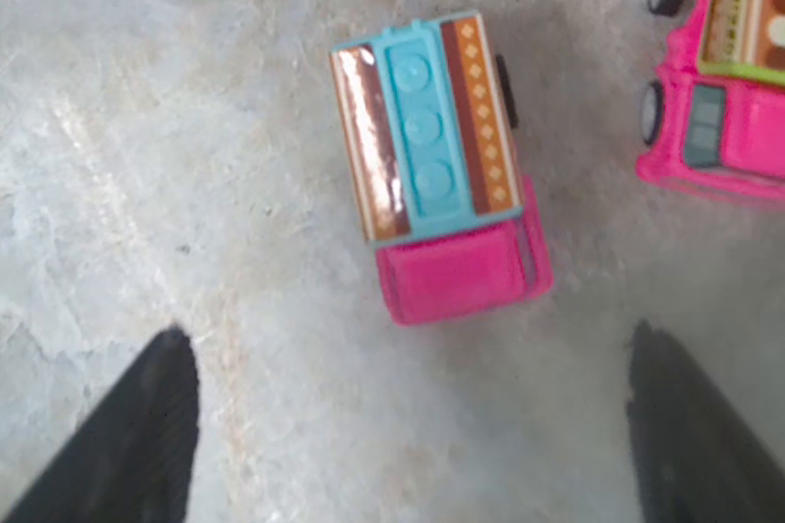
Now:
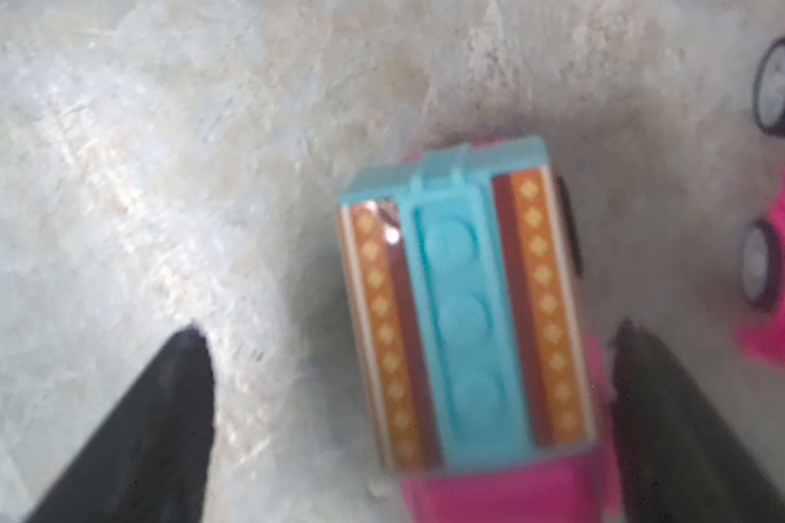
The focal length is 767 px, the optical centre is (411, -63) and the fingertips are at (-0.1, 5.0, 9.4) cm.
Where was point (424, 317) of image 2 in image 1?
[394, 125]
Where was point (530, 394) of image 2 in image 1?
[472, 177]
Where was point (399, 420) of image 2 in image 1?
[377, 201]
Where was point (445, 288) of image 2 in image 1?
[408, 104]
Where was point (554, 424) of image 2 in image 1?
[489, 197]
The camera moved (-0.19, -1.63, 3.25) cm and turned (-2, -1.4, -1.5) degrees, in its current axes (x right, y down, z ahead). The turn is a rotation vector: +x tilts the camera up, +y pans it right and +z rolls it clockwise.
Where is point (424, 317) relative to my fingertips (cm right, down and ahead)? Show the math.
Match in image 1: (394, 125)
Lens distortion: small
Corrected for the turn = (394, 125) rotated by (2, 1.4, 1.5) degrees = (408, 97)
Parallax in y = 97 - 317 = -220 px
Pixels from centre = 97 - (-63) = 160 px
Depth = (focal length * move down - pixels from centre * move ahead) / parallax = (767 * (-1.63) - 160 * 3.25) / (-220) = (-1250.21 - 520) / (-220) = -1770.21 / (-220) = 8.0 cm
Right of the camera: about 0.1 cm
Down from the camera: about 3.7 cm
Offset = (right, down, depth) - fingertips = (0.1, 3.7, 8.0) - (-0.1, 5.0, 9.4) = (0.2, -1.3, -1.4) cm
Is that point where the fingertips would close? maybe
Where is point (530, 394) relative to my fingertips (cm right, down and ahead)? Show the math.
Match in image 1: (472, 177)
Lens distortion: small
Corrected for the turn = (472, 177) rotated by (2, 1.4, 1.5) degrees = (484, 150)
Parallax in y = 150 - 394 = -244 px
Pixels from centre = 150 - (-63) = 213 px
Depth = (focal length * move down - pixels from centre * move ahead) / parallax = (767 * (-1.63) - 213 * 3.25) / (-244) = (-1250.21 - 692.25) / (-244) = -1942.46 / (-244) = 8.0 cm
Right of the camera: about 1.2 cm
Down from the camera: about 4.5 cm
Offset = (right, down, depth) - fingertips = (1.2, 4.5, 8.0) - (-0.1, 5.0, 9.4) = (1.3, -0.5, -1.4) cm
Is that point where the fingertips would close? maybe
